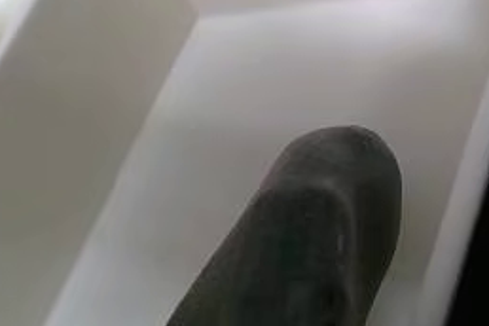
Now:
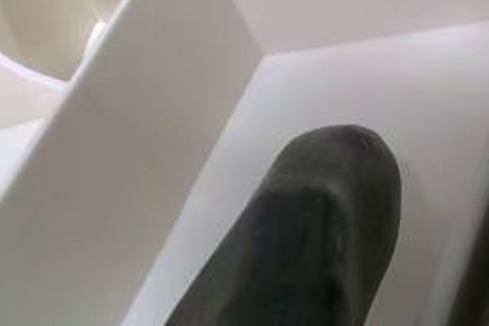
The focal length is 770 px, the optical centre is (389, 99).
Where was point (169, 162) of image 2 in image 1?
[110, 132]
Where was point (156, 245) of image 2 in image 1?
[98, 218]
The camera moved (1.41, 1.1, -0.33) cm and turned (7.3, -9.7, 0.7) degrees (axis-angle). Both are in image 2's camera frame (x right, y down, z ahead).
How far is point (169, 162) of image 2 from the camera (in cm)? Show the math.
In image 1: (110, 132)
Lens distortion: small
Corrected for the turn = (110, 132) rotated by (-7.3, 9.7, -0.7) degrees = (249, 230)
Disparity in x = 249 − 169 = 80 px
Pixels from centre = 249 − 389 = -140 px
Depth = (focal length × move right − pixels from centre × move ahead) ÷ disparity = (770 × 1.41 − (-140) × (-0.33)) ÷ 80 = (1085.7 − 46.2) ÷ 80 = 1039.5 ÷ 80 = 13.0 cm
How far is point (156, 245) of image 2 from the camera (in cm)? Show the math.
In image 1: (98, 218)
Lens distortion: small
Corrected for the turn = (98, 218) rotated by (-7.3, 9.7, -0.7) degrees = (236, 316)
Disparity in x = 236 − 156 = 80 px
Pixels from centre = 236 − 389 = -153 px
Depth = (focal length × move right − pixels from centre × move ahead) ÷ disparity = (770 × 1.41 − (-153) × (-0.33)) ÷ 80 = (1085.7 − 50.49) ÷ 80 = 1035.21 ÷ 80 = 12.9 cm
